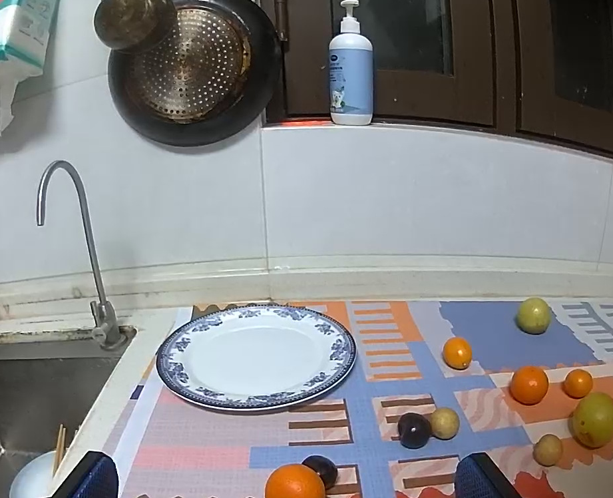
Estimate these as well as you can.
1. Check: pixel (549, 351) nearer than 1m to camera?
yes
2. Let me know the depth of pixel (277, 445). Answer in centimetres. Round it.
Pixel (277, 445) sits about 31cm away.
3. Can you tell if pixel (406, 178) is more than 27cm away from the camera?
yes
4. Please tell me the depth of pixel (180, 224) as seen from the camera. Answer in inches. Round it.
22in.
